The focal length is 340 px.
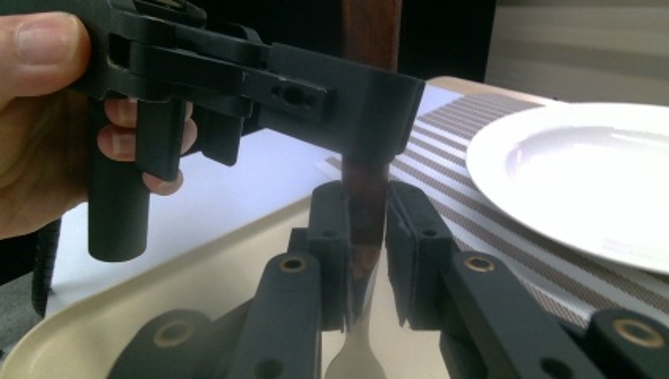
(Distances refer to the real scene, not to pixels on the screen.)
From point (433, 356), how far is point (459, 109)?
32.8 centimetres

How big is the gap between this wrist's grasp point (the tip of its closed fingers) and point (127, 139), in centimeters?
12.2

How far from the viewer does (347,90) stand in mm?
87

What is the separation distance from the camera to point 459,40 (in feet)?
3.602

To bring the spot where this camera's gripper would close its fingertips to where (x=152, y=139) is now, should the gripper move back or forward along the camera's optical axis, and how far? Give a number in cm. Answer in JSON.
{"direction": "forward", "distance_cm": 2.3}

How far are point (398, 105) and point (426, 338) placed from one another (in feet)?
0.489

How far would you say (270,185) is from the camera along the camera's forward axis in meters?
0.348

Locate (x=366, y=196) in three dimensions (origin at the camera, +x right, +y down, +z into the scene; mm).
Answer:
(8, 2, 85)

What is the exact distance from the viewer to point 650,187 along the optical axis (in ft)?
0.837

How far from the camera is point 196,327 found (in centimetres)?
5.4

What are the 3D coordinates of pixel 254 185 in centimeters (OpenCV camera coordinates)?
(-8.1, -0.4, 35.2)

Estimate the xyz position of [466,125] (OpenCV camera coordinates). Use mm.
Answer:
(151, -73, 392)

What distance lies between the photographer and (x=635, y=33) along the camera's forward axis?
106.1cm

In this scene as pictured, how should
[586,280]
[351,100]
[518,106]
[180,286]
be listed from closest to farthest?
1. [351,100]
2. [586,280]
3. [180,286]
4. [518,106]

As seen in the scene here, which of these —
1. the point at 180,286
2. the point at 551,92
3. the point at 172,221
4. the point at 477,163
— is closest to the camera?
the point at 180,286

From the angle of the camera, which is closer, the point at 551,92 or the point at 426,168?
the point at 426,168

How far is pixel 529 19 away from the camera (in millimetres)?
1245

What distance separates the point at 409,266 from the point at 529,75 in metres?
1.540

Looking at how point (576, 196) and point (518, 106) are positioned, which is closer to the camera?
point (576, 196)

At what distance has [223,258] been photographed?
265 mm

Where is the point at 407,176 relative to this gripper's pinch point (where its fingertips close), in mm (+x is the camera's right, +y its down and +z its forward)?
(61, -19, 213)

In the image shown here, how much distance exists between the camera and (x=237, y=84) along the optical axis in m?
0.097

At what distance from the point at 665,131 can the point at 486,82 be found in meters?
1.326

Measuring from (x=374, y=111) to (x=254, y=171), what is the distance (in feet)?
1.008

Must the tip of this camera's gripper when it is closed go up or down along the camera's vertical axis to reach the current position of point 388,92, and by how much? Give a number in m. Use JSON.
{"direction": "up", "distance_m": 0.030}

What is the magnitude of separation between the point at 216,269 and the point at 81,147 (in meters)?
0.123

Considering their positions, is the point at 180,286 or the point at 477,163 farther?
the point at 477,163
